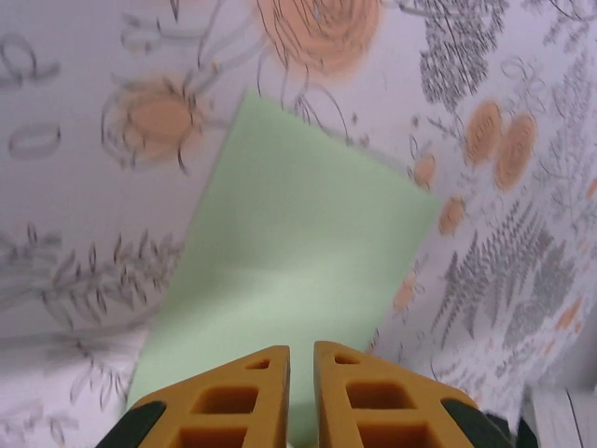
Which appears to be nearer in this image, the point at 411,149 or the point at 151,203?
the point at 151,203

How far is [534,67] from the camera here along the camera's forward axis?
0.564ft

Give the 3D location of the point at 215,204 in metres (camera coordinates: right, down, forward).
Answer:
(-0.020, -0.005, 0.094)

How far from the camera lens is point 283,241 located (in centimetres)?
11.3

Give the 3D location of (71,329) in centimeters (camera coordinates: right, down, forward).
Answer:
(-5.1, 2.4, 8.3)

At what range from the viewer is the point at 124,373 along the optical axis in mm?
95

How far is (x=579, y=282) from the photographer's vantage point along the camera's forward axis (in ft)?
1.33

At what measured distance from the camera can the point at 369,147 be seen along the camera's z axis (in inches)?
4.81

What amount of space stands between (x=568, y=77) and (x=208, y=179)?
0.21m

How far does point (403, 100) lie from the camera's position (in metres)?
0.12

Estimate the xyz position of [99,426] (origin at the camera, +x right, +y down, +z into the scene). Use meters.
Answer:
(-0.051, 0.053, 0.096)

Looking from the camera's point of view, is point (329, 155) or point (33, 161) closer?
point (33, 161)

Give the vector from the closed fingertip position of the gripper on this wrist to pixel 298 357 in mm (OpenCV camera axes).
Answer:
(0, 16, 45)

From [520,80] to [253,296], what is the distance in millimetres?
158

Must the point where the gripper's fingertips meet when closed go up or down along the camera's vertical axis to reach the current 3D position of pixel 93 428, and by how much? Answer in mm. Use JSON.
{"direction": "down", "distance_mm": 19}

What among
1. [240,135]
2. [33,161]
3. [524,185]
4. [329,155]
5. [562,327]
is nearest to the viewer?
[33,161]

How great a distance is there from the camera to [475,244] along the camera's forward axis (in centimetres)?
20.0

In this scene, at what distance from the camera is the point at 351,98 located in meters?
0.11

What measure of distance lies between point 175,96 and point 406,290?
13.3 cm

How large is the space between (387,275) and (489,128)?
8.2 cm

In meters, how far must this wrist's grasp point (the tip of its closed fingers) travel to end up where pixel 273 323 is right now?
0.03

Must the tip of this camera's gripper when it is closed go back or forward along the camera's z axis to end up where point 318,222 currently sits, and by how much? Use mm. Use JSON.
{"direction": "forward", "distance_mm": 26}

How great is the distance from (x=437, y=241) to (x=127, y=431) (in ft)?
0.49

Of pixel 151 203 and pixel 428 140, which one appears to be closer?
pixel 151 203

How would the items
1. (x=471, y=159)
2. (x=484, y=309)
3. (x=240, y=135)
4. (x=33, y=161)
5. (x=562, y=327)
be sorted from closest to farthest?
1. (x=33, y=161)
2. (x=240, y=135)
3. (x=471, y=159)
4. (x=484, y=309)
5. (x=562, y=327)

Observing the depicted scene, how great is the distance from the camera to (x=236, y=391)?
7.2cm

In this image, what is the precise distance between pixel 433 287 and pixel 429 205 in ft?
0.17
